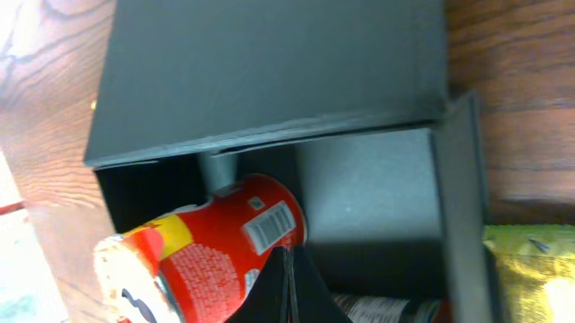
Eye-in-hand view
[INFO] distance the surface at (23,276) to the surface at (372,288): 1.119 m
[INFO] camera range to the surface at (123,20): 0.174 m
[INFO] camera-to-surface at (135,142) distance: 0.141 m
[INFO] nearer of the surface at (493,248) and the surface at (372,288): The surface at (493,248)
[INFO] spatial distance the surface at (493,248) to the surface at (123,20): 0.227 m
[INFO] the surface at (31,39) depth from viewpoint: 0.385 m
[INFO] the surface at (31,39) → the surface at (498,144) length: 0.525 m
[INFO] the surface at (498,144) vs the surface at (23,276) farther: The surface at (23,276)
